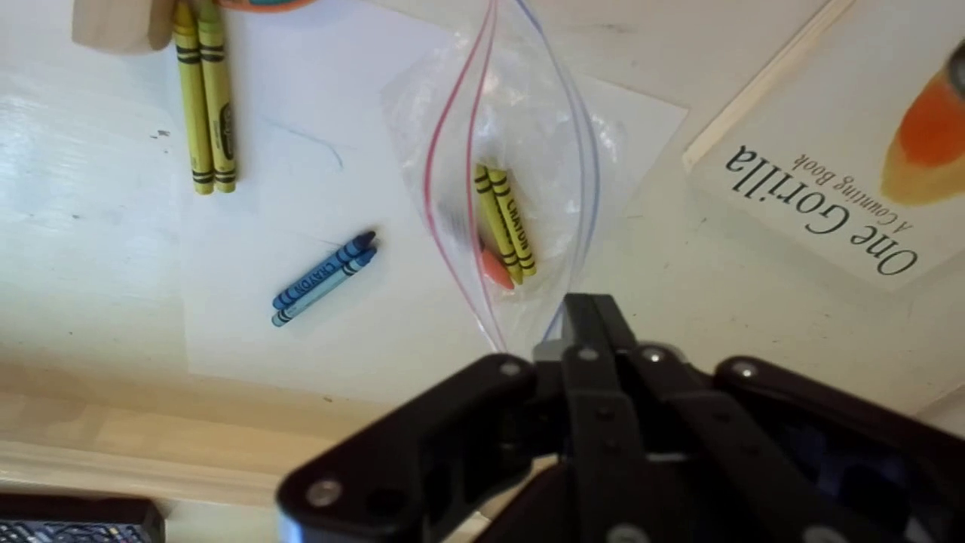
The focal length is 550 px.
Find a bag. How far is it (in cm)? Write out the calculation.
Position in the image: (540, 170)
Edges: (424, 223), (593, 132)
Apparent span = √((593 − 424)² + (223 − 132)²) = 192 px
Actual span ≈ 9.6 cm
Distance from the camera = focal length × actual span / apparent span = 550 × 9.6 / 192 = 27.5 cm
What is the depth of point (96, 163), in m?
0.26
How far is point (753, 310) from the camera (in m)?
0.34
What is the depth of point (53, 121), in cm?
24.5
